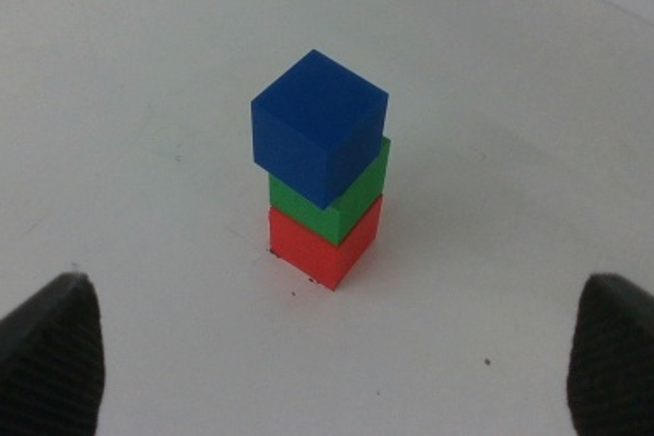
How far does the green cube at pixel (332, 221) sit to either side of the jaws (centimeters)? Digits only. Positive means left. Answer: -1.4
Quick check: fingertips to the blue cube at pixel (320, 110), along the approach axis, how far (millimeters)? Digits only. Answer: 253
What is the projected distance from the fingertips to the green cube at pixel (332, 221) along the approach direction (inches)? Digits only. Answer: 10.9
